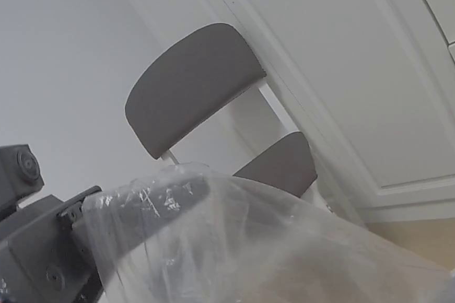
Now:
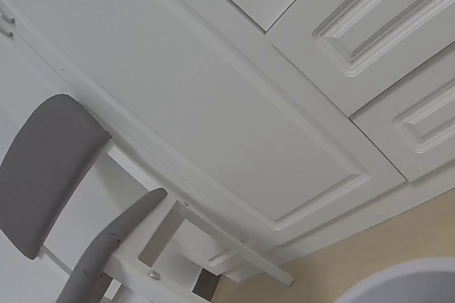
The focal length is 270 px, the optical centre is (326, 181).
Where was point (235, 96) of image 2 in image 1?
[400, 81]
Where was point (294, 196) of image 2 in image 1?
[408, 173]
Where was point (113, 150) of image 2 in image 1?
[264, 87]
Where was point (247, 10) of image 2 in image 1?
[441, 22]
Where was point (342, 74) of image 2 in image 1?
out of view
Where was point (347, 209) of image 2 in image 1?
[446, 197]
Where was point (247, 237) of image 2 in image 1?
[348, 192]
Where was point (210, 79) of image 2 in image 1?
[384, 61]
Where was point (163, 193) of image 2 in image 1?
[304, 137]
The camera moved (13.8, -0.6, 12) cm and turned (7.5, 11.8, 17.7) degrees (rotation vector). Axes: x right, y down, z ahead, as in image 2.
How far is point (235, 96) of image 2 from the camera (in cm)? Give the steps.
In image 1: (400, 81)
Lens distortion: too large to triangulate
Estimated depth ≈ 44.0 cm
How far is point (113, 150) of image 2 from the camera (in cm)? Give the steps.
In image 1: (264, 87)
Lens distortion: too large to triangulate
Estimated depth ≈ 50.5 cm
